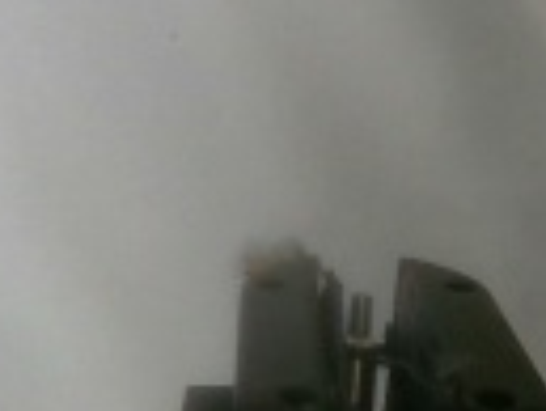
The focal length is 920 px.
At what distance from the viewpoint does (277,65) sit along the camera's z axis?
177 millimetres

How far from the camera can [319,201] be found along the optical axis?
0.179 meters

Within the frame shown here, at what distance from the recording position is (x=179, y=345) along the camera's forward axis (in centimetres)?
17.9

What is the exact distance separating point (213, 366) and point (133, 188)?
0.038m

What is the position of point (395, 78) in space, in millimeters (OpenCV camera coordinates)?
(23, -24, 178)

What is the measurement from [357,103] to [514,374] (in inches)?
3.98

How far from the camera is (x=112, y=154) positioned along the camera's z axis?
6.94 inches

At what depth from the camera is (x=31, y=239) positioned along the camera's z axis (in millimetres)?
177

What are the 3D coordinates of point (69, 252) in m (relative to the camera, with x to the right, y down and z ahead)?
(-0.039, 0.009, 0.177)

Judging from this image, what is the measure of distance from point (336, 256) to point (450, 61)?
43 mm

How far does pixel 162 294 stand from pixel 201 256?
1.1 cm

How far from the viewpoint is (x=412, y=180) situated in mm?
180

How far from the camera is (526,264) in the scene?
182 millimetres

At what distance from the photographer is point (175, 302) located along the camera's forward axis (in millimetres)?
179

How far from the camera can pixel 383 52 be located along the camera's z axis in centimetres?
17.8

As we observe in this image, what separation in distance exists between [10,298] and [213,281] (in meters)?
0.040

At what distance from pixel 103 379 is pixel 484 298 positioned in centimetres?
9.9

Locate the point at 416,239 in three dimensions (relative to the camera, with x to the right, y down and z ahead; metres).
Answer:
(0.028, 0.007, 0.180)
